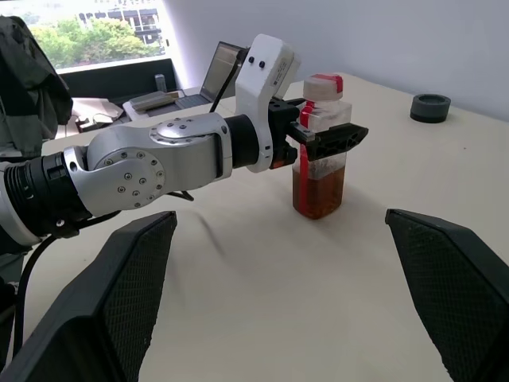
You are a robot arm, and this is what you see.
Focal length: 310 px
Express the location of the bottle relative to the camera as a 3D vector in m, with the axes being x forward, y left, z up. (0.334, -0.074, 0.012)
